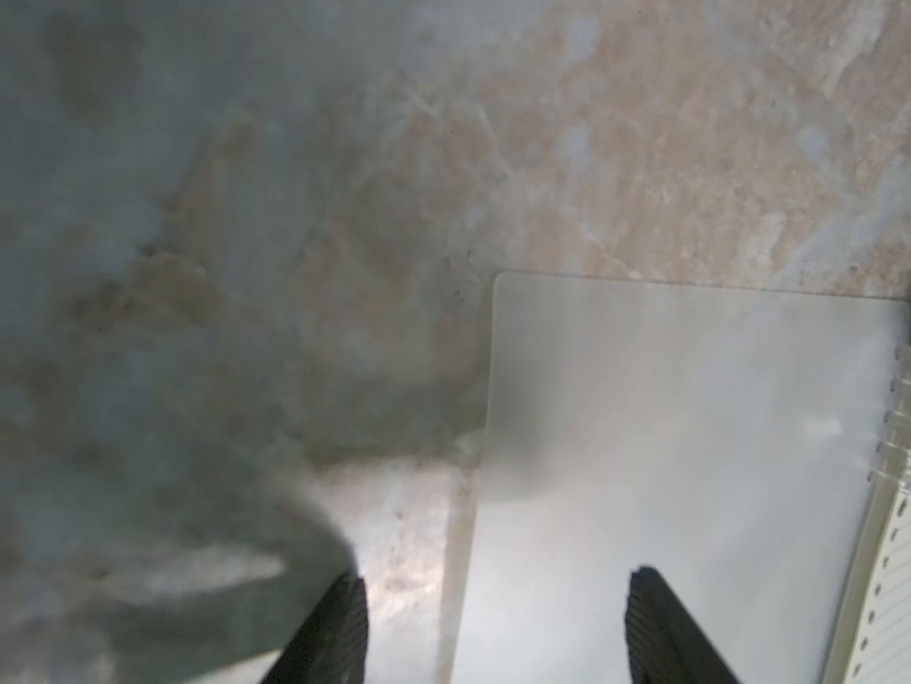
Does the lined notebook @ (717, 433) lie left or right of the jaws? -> Right.
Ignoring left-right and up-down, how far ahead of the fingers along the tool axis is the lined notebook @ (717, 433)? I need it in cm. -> 4.3 centimeters.
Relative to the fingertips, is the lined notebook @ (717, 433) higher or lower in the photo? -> Higher.
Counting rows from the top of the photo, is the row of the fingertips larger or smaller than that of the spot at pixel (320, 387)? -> Larger.
